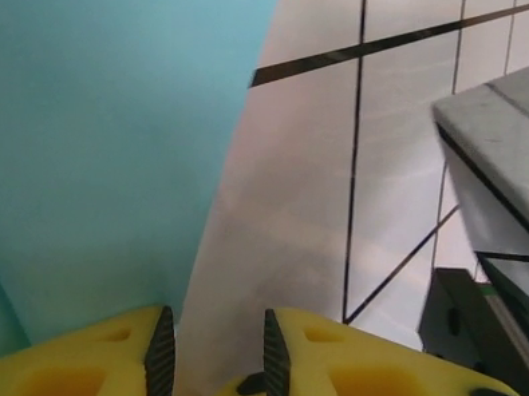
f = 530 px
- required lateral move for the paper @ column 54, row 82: left
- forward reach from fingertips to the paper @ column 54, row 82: 0.9 cm
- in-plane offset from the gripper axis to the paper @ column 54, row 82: 2.6 cm to the left, 4.3 cm up
